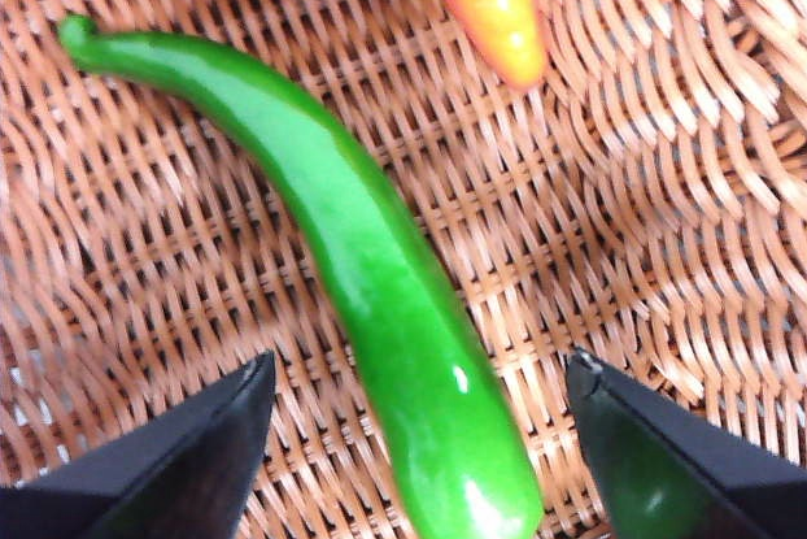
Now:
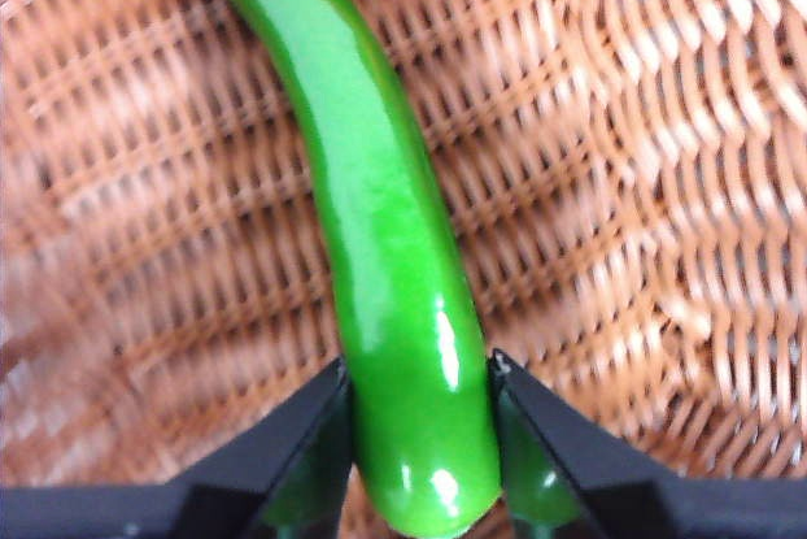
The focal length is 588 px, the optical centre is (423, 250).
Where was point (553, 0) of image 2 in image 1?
[544, 94]
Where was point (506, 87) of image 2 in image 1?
[505, 170]
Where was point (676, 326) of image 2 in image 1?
[672, 386]
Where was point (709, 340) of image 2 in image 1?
[702, 399]
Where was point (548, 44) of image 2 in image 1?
[541, 132]
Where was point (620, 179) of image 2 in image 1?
[611, 251]
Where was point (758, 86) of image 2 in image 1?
[728, 173]
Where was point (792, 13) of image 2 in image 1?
[753, 112]
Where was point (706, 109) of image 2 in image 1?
[684, 192]
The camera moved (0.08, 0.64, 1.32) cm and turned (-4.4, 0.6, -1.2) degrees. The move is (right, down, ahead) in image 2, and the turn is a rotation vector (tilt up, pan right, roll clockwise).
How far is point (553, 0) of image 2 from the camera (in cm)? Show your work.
Same point in image 1: (544, 94)
Lens distortion: small
With the camera's turn undone = (544, 94) rotated by (4.4, -0.6, 1.2) degrees = (544, 48)
Shift in y = 48 − 0 = 48 px
Pixels from centre = 48 − 250 = -202 px
Depth = (focal length × move down − pixels from centre × move ahead) ÷ shift = (588 × 0.64 − (-202) × 1.32) ÷ 48 = (376.32 − (-266.64)) ÷ 48 = 642.96 ÷ 48 = 13.4 cm
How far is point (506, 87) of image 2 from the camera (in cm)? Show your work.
Same point in image 1: (505, 170)
Lens distortion: small
With the camera's turn undone = (505, 170) rotated by (4.4, -0.6, 1.2) degrees = (502, 125)
Shift in y = 125 − 87 = 38 px
Pixels from centre = 125 − 250 = -125 px
Depth = (focal length × move down − pixels from centre × move ahead) ÷ shift = (588 × 0.64 − (-125) × 1.32) ÷ 38 = (376.32 − (-165)) ÷ 38 = 541.32 ÷ 38 = 14.2 cm
